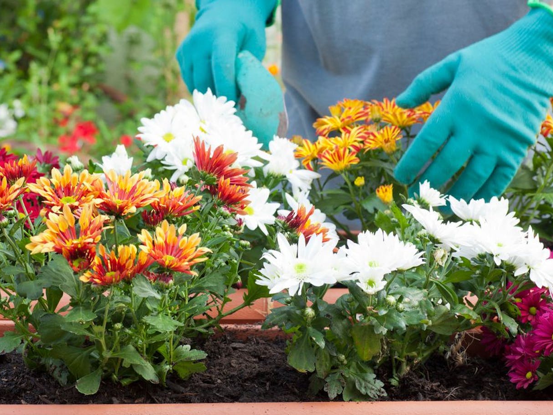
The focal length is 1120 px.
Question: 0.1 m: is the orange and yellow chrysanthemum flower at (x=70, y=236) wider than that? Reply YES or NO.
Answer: NO

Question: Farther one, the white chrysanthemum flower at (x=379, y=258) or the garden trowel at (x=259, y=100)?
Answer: garden trowel

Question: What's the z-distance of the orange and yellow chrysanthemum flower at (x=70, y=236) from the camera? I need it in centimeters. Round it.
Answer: 89

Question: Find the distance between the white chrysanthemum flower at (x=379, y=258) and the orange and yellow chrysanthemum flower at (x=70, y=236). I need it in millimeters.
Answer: 258

